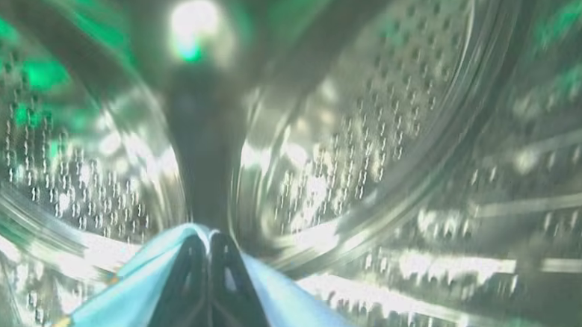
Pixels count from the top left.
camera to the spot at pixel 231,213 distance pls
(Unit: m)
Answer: ~0.351 m.
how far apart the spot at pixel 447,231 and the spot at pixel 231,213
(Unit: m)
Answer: ~0.180 m.
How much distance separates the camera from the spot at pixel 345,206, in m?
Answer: ~0.355 m.
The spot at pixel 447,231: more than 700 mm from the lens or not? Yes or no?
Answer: No.
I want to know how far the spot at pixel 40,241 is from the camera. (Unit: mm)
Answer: ~301 mm.
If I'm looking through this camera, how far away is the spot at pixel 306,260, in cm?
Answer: ~34.7 cm.
